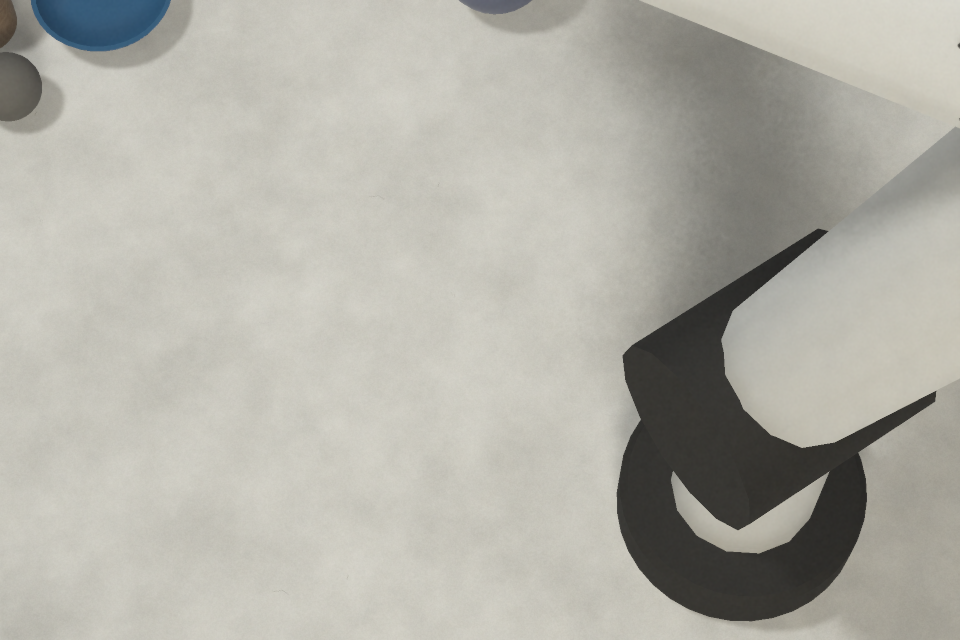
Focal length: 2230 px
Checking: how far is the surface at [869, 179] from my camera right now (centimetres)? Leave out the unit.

128.4

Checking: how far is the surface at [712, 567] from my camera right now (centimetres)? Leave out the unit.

115.1

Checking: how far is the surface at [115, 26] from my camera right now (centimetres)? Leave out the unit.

132.0

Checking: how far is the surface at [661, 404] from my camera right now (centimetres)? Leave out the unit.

103.0

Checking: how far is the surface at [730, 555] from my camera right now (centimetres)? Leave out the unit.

115.4

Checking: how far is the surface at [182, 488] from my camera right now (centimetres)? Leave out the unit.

120.5

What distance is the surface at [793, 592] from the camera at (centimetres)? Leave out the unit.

114.8

